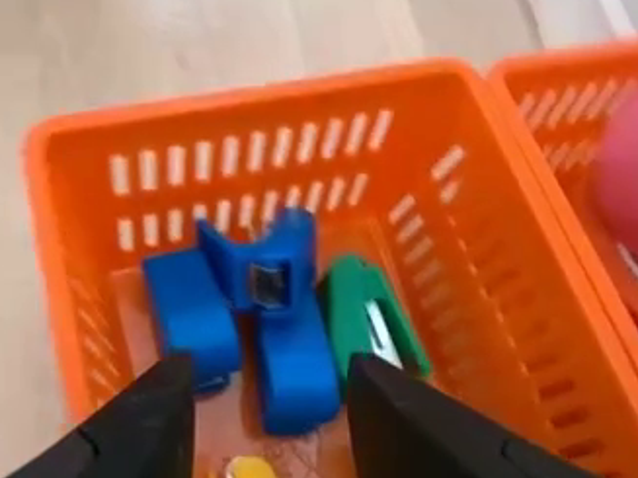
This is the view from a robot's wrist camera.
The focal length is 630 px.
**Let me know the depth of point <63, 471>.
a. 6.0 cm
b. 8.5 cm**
a. 6.0 cm

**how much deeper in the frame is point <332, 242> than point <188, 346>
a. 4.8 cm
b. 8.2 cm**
a. 4.8 cm

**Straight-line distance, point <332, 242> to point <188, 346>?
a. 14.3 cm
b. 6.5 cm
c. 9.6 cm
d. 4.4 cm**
b. 6.5 cm

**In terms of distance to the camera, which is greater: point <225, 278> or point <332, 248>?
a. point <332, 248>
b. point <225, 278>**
a. point <332, 248>

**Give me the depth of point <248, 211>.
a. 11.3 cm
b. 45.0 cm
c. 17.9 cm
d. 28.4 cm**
c. 17.9 cm

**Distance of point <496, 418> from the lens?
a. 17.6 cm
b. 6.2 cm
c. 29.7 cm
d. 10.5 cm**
a. 17.6 cm

